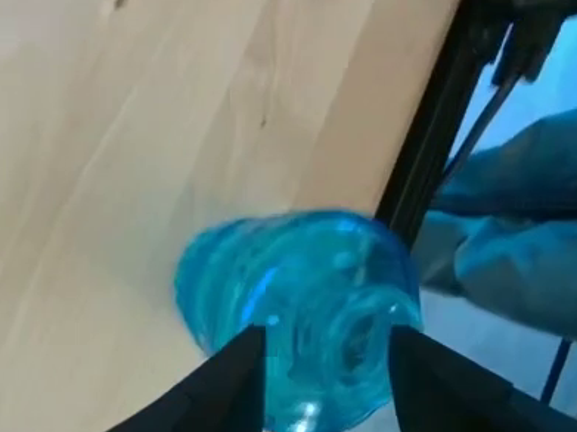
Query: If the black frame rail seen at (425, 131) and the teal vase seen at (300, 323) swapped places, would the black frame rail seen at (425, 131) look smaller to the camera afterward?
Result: no
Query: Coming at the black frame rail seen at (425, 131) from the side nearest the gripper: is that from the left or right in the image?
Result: left
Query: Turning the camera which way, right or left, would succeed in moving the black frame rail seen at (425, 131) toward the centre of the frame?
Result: right
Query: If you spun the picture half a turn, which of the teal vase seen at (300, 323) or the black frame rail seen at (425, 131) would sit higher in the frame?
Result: the teal vase
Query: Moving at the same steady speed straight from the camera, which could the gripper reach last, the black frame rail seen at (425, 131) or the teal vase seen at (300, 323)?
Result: the black frame rail
